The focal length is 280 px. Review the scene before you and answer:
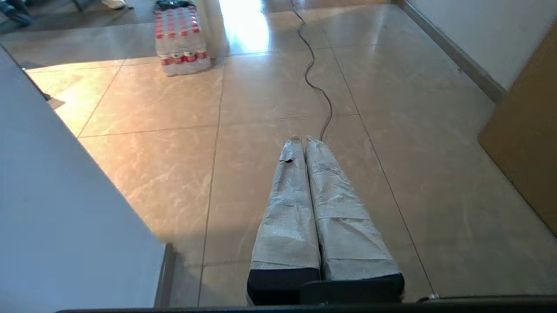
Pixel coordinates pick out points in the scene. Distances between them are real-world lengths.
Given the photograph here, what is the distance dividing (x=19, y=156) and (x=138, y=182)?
68.3cm

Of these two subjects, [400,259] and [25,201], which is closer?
[25,201]

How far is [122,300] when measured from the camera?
0.546 metres

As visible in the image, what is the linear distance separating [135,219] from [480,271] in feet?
2.890

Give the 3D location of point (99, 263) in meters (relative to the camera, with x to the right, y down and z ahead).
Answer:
(-0.311, 0.179, 0.492)

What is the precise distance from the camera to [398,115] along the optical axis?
119.8 centimetres

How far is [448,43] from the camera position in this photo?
1.504 metres

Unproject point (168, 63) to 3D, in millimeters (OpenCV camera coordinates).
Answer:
(-565, -509, 1463)

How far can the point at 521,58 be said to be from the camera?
3.571 ft

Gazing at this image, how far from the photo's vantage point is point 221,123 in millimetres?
1223

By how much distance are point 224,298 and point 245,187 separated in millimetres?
364

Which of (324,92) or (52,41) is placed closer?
(324,92)

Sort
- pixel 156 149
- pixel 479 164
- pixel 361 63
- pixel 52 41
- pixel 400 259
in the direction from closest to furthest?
pixel 400 259
pixel 479 164
pixel 156 149
pixel 361 63
pixel 52 41

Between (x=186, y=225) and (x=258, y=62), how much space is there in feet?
3.374

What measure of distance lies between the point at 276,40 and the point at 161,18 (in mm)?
658

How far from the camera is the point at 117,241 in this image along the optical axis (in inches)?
21.87

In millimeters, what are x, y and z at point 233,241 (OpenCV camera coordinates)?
(-132, 239, 845)

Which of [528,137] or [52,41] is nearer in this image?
[528,137]

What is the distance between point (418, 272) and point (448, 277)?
7.5 centimetres

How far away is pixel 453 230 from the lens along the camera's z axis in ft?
2.724

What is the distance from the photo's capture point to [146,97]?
4.580 feet

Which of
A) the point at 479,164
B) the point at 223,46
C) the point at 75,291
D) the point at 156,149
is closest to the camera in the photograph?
the point at 75,291

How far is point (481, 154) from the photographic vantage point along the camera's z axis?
3.372 ft
